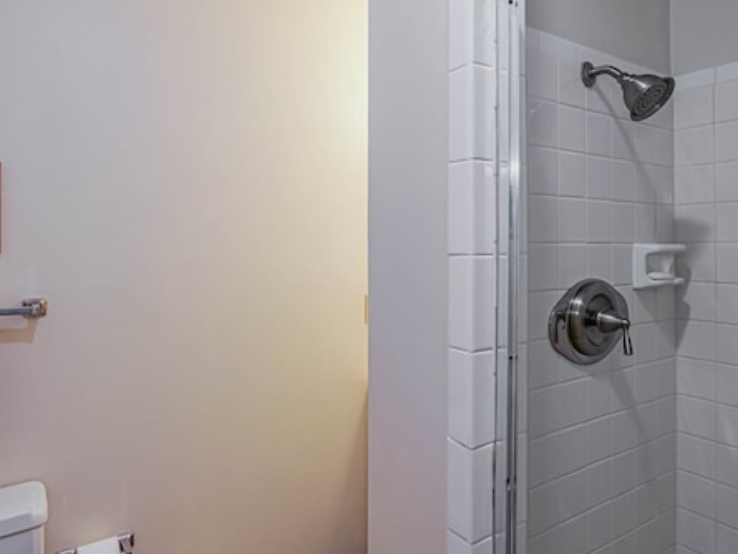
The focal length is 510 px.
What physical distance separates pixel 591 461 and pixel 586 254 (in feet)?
1.41

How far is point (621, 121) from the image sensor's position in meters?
1.12

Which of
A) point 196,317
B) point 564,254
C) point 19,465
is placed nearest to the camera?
point 564,254

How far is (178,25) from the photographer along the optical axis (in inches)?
53.5

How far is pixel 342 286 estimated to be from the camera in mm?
1731

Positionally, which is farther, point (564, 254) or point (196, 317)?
point (196, 317)

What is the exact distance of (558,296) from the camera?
1001 mm

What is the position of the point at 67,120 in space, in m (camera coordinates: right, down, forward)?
(-0.76, -0.39, 1.23)

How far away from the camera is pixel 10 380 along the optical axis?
1.20m

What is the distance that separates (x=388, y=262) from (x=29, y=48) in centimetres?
105

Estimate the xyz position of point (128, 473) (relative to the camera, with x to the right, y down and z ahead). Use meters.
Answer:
(-0.64, 0.52, 1.36)

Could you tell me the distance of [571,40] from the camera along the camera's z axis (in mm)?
1030

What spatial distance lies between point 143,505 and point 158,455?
0.13 m

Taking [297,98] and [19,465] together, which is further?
[297,98]

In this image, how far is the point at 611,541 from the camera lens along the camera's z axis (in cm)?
117

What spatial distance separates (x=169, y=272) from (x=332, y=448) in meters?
0.80

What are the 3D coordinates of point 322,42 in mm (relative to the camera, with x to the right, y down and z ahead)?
(-152, -767, 1608)

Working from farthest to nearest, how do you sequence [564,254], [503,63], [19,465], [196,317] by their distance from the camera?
[196,317], [19,465], [564,254], [503,63]

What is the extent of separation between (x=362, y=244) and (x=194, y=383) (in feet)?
2.28

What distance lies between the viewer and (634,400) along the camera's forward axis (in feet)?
3.97

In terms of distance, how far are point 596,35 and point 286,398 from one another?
1.29m

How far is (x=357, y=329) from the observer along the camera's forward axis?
1.78 metres

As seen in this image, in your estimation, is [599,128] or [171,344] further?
[171,344]
